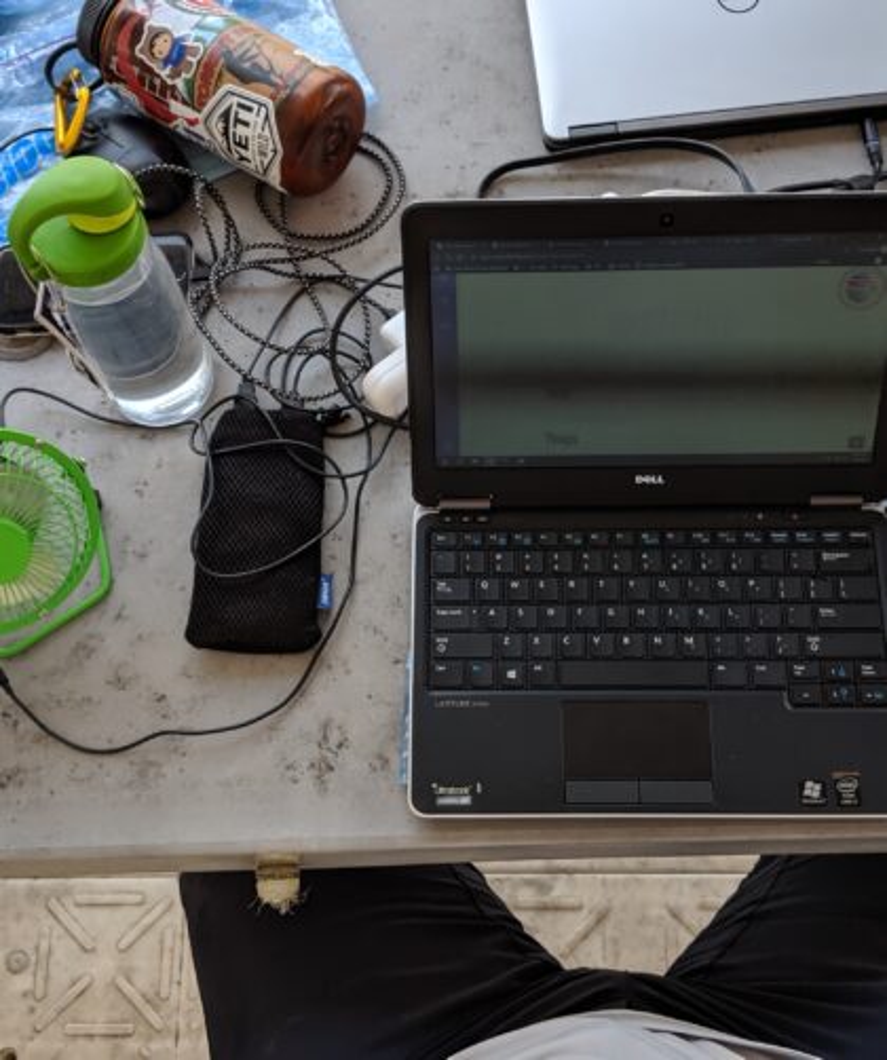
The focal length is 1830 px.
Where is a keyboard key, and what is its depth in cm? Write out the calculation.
Pixel: (634, 674)
Edge pixels: (560, 674), (706, 674)
Size in pixels = 706 - 560 = 146 px
Real size: about 9.3 cm
Depth = focal length * real size / size in pixels = 1830 * 9.3 / 146 = 116.6 cm
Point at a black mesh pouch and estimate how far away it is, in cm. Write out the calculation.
Pixel: (258, 535)
Edge pixels: (248, 651), (271, 412)
Size in pixels = sqrt((271 - 248)^2 + (651 - 412)^2) = 240 px
Real size: about 16.2 cm
Depth = focal length * real size / size in pixels = 1830 * 16.2 / 240 = 123.5 cm
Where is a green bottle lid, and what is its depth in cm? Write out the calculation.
Pixel: (79, 222)
Edge pixels: (17, 256), (140, 191)
Size in pixels = sqrt((140 - 17)^2 + (256 - 191)^2) = 139 px
Real size: about 8.7 cm
Depth = focal length * real size / size in pixels = 1830 * 8.7 / 139 = 114.5 cm
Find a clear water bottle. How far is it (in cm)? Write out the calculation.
Pixel: (115, 288)
Edge pixels: (49, 169), (184, 419)
Size in pixels = sqrt((184 - 49)^2 + (419 - 169)^2) = 284 px
Real size: about 18.6 cm
Depth = focal length * real size / size in pixels = 1830 * 18.6 / 284 = 119.9 cm
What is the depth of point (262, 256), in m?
1.343
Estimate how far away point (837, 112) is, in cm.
134.7
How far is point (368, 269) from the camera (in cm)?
133.7
